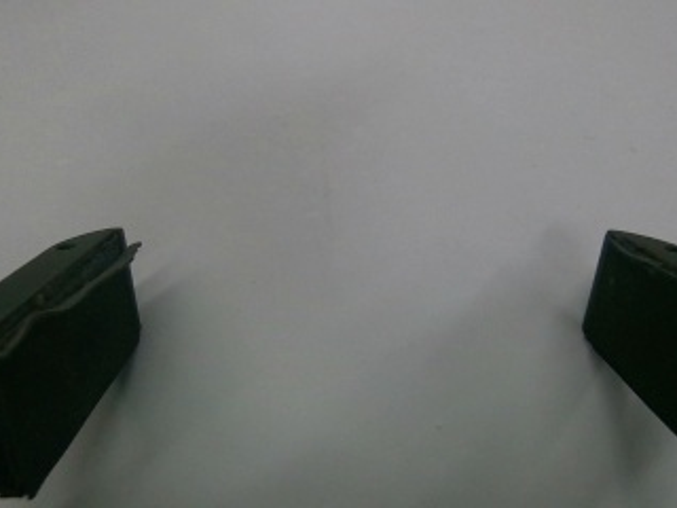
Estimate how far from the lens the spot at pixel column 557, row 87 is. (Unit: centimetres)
12.2 centimetres.
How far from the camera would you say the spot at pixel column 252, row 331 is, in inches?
Close to 3.7 inches.
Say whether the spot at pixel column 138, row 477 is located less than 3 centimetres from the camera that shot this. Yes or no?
no
